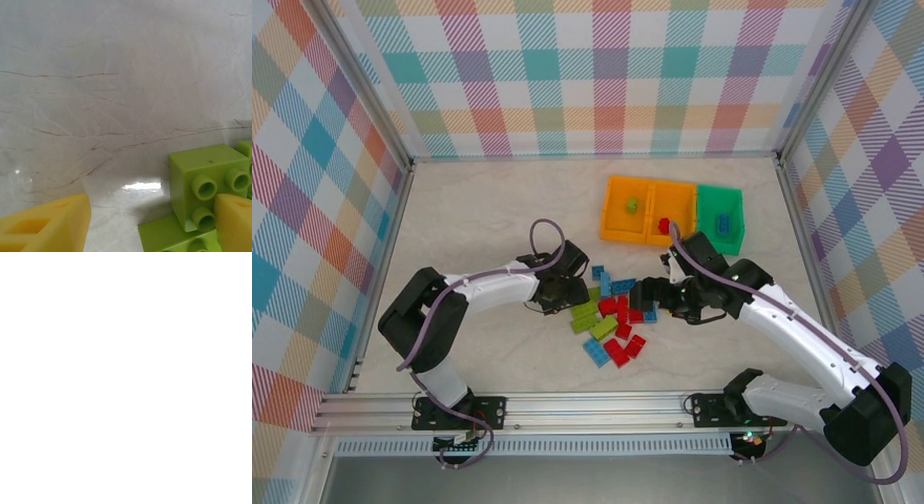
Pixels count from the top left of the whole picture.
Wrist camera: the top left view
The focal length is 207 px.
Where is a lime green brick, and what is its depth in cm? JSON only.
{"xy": [211, 181], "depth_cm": 8.3}
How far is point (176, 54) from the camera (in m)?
0.089
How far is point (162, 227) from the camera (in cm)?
10.2
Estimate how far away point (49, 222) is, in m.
0.065
